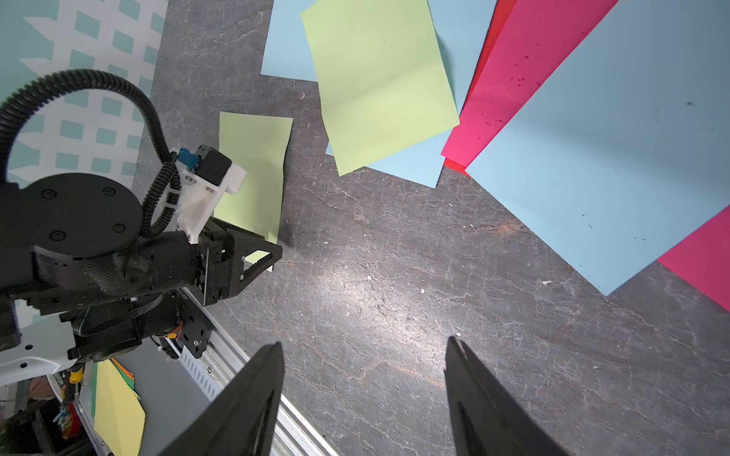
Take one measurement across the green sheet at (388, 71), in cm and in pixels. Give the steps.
Actual size ≈ 15.1 cm
Endpoints: (319, 90), (441, 57)
Size in pixels = √((441 − 319)² + (90 − 57)²) = 126 px
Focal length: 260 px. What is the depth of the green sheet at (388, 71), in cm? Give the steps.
Distance from the camera = focal length × actual size ÷ size in pixels = 260 × 15.1 ÷ 126 = 31.2 cm
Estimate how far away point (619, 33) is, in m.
0.205
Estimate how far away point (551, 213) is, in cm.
22.8
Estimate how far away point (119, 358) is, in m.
0.598
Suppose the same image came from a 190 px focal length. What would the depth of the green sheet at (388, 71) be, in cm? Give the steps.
Distance from the camera = focal length × actual size ÷ size in pixels = 190 × 15.1 ÷ 126 = 22.8 cm
